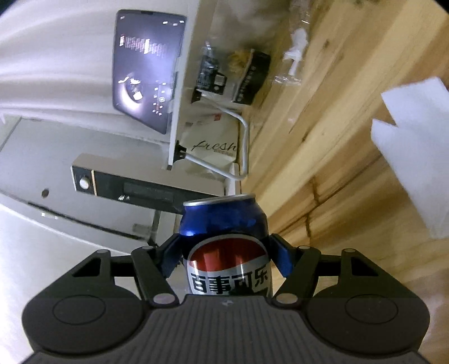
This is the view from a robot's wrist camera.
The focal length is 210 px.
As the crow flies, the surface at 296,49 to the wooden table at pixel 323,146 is 223 mm.
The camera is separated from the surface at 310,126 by 282 mm.
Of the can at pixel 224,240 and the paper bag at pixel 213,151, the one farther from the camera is the paper bag.
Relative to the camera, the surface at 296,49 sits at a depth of 314 mm.
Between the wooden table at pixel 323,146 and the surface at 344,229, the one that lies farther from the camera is the wooden table at pixel 323,146.
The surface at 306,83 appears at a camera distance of 305 mm.
